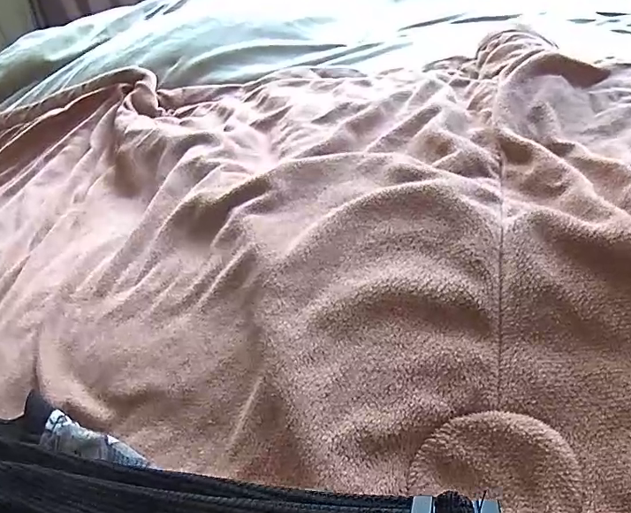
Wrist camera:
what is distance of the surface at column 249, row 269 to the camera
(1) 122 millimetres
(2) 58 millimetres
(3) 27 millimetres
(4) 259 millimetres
4
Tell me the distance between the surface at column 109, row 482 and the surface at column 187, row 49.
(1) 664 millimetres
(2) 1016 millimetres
1
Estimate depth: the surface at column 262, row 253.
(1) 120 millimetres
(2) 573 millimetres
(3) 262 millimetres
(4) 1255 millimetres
3
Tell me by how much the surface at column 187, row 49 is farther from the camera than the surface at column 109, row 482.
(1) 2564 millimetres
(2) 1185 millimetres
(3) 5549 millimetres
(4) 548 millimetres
4
